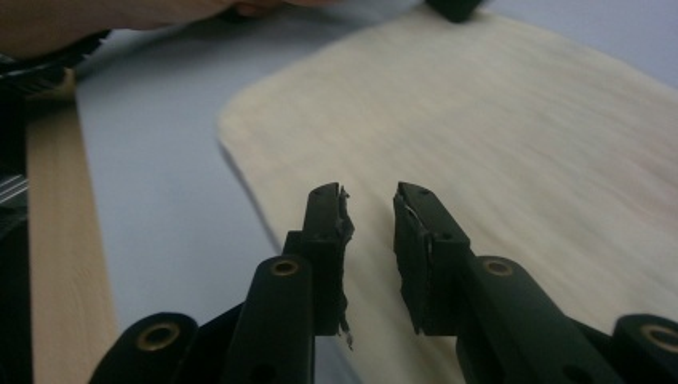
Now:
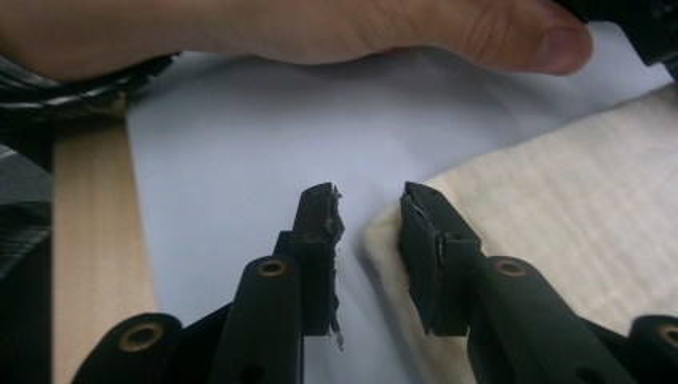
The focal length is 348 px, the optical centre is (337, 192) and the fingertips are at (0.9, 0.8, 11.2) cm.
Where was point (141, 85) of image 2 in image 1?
[79, 61]
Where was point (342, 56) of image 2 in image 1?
[208, 12]
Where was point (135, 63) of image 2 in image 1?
[71, 42]
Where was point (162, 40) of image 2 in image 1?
[82, 17]
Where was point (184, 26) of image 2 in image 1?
[92, 1]
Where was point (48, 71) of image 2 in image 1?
[6, 49]
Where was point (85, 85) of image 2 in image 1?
[35, 61]
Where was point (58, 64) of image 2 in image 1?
[10, 42]
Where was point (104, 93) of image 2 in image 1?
[51, 67]
